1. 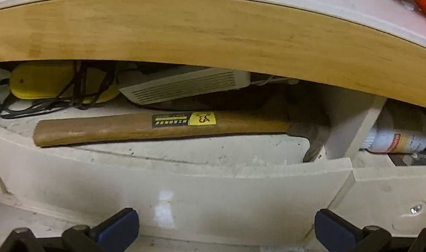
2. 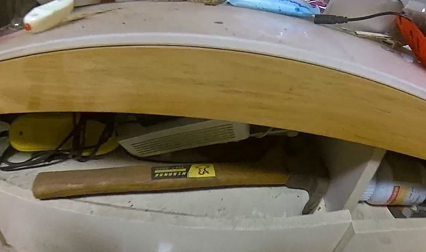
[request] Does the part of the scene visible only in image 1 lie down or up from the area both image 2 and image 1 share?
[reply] down
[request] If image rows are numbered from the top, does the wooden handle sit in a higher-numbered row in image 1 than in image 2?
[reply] no
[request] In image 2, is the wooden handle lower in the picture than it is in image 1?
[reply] yes
